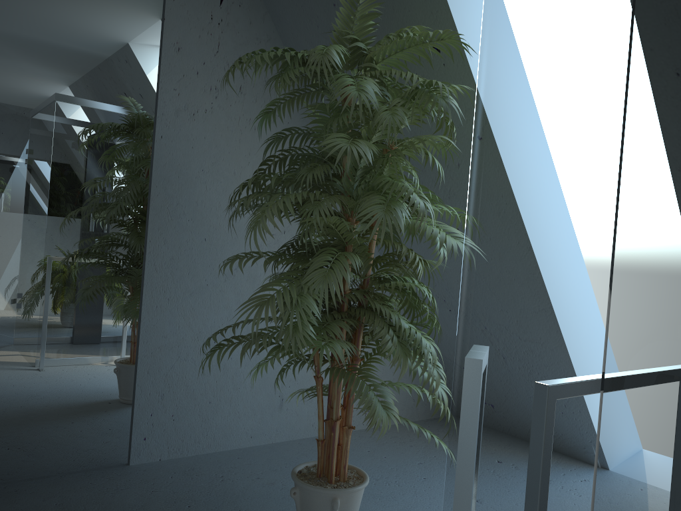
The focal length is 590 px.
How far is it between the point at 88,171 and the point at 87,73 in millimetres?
425

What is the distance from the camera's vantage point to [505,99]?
470 mm

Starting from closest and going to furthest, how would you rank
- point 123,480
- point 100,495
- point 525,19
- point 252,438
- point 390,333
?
point 525,19, point 390,333, point 100,495, point 123,480, point 252,438

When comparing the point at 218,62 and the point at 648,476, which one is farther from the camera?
the point at 218,62

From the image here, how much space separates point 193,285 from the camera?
289 centimetres

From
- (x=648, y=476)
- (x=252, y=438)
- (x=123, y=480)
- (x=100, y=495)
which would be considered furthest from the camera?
(x=252, y=438)

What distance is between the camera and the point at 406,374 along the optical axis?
3.81 m

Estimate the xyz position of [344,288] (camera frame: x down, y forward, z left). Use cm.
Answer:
(12, 206, -1)

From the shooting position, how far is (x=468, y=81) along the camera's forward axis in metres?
2.42

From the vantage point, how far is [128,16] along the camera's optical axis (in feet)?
8.71

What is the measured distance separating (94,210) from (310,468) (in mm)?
1454

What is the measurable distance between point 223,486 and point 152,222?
123 cm

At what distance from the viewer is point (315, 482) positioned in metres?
2.10

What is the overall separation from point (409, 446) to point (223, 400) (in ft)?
3.63

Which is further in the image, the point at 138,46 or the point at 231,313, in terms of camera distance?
the point at 231,313

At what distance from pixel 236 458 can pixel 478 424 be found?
2.73 meters

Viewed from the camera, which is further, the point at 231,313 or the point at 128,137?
the point at 231,313

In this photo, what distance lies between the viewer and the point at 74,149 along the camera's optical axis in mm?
2548

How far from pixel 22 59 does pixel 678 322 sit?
265cm

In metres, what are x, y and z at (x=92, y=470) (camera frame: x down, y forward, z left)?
(0.97, 2.66, 1.12)

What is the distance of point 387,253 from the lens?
2.24 metres

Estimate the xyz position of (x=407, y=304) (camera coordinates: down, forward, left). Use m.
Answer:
(0.19, 2.27, -0.26)

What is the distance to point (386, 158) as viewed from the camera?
73.2 inches
